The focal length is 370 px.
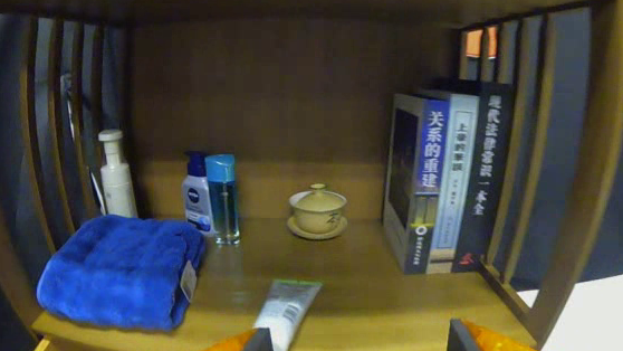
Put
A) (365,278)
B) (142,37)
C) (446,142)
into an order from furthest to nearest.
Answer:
1. (142,37)
2. (365,278)
3. (446,142)

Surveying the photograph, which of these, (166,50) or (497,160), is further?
(166,50)

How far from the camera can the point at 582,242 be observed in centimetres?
23.0

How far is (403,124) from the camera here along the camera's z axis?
17.93 inches

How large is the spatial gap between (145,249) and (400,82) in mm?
450

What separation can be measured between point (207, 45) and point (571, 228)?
1.828 feet

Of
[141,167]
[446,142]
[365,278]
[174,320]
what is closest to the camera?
[174,320]

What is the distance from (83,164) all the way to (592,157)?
567mm

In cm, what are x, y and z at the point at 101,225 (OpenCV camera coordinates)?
(-27.0, 6.8, 40.6)

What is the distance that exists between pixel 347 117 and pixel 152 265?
0.374 metres

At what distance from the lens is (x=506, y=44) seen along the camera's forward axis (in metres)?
0.372

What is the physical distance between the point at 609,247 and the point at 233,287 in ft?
3.835

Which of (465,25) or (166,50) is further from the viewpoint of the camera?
(166,50)

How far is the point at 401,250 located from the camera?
0.446 meters

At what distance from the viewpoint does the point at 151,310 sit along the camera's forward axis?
298mm

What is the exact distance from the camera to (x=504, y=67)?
37.5 cm

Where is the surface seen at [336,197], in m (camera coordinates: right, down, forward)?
(0.036, 0.036, 0.531)

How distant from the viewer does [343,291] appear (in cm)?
39.8

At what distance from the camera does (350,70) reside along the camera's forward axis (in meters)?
0.541

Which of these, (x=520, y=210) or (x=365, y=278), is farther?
(x=365, y=278)

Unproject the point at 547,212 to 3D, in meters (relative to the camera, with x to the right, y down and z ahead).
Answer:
(0.693, 0.124, 0.915)

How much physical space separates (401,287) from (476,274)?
106mm

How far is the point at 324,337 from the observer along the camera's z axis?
319 millimetres
